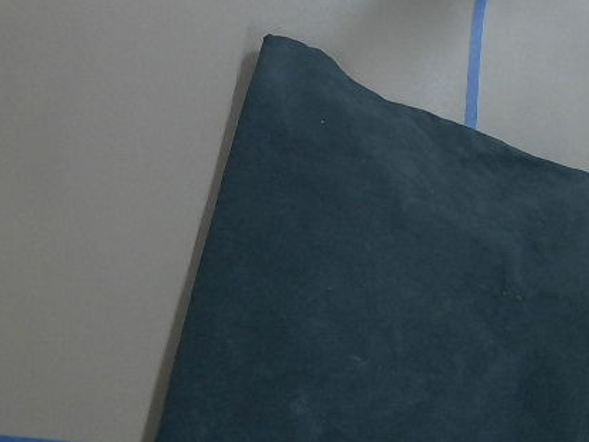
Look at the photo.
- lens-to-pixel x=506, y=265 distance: 42.9 cm
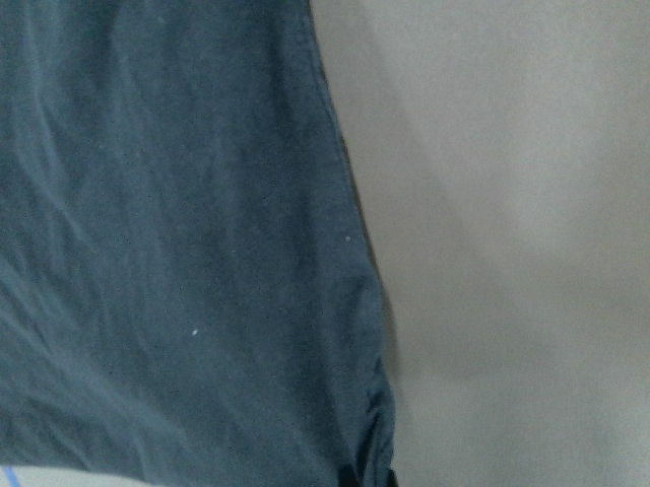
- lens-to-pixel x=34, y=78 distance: 18.5 cm
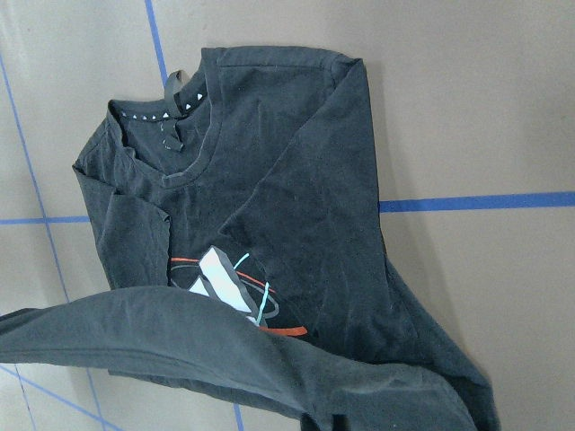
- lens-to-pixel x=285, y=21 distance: 35.2 cm
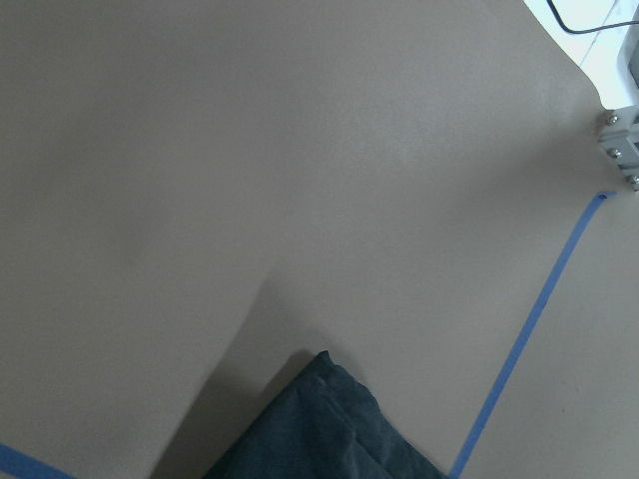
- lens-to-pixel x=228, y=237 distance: 24.5 cm
